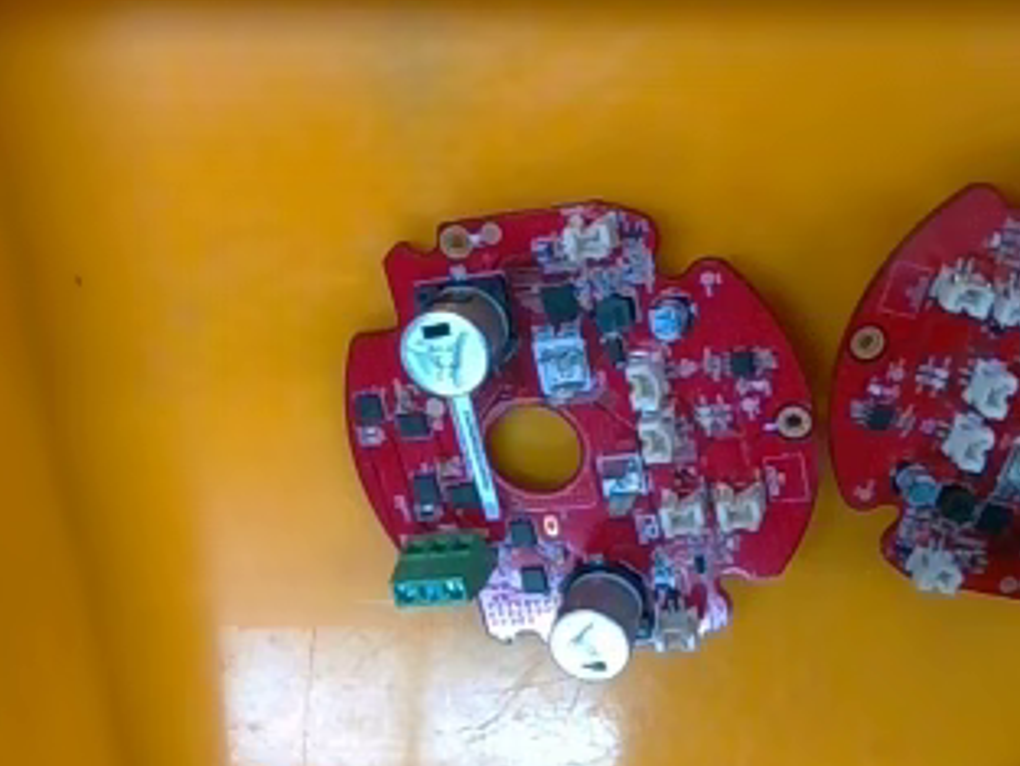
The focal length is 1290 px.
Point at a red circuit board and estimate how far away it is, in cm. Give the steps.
Position in the image: (725, 399)
Edge pixels: (350, 425), (813, 425)
Size in pixels = 813 − 350 = 463 px
Real size ≈ 9.0 cm
Distance from the camera = focal length × real size / size in pixels = 1290 × 9.0 / 463 = 25.1 cm
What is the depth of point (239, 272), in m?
0.24
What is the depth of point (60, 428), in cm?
25.4
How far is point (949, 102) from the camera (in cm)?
22.9
